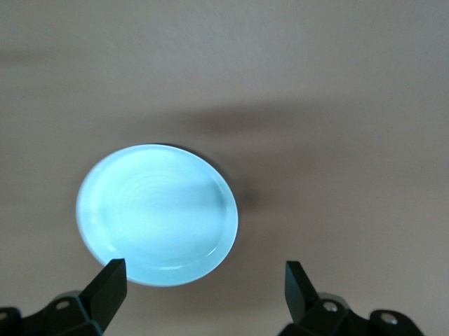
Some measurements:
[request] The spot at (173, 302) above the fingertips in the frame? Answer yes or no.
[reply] no
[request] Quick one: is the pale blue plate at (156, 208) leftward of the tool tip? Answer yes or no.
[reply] yes
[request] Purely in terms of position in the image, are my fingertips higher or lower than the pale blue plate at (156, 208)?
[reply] lower
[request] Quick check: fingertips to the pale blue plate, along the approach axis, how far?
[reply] 16.9 centimeters
